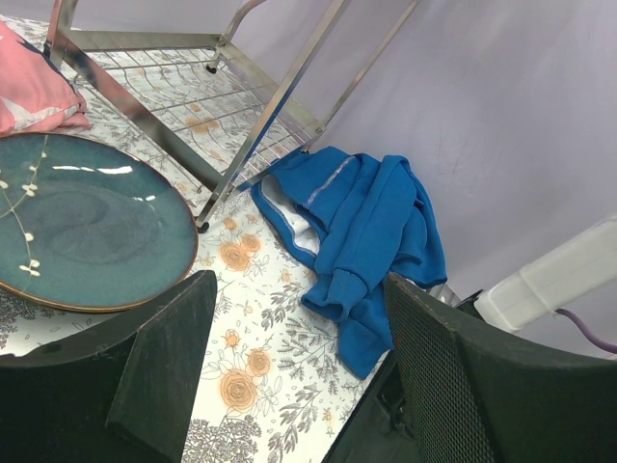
Does reaching the teal plate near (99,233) mean moving the hand left or right?
Answer:
left
How far must the jaws travel forward to reach the level of the teal plate in cm?
Answer:
15.4
